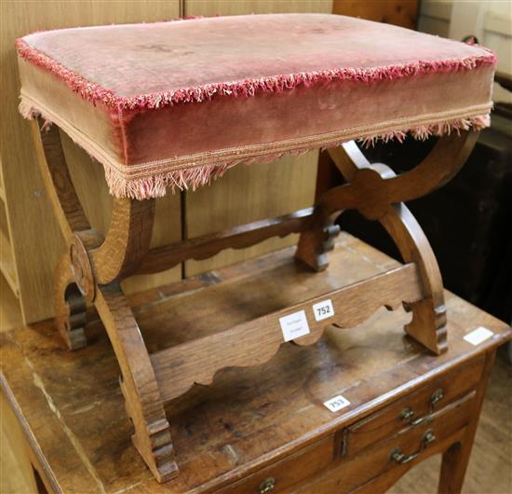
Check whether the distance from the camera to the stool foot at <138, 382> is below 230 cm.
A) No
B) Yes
B
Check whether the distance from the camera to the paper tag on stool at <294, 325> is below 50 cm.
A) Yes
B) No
B
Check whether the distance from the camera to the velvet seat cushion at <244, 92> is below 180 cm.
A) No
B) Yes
B
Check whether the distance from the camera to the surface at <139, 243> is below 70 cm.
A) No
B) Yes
A
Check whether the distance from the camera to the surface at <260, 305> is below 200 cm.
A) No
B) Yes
B
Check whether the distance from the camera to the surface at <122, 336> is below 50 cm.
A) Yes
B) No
B
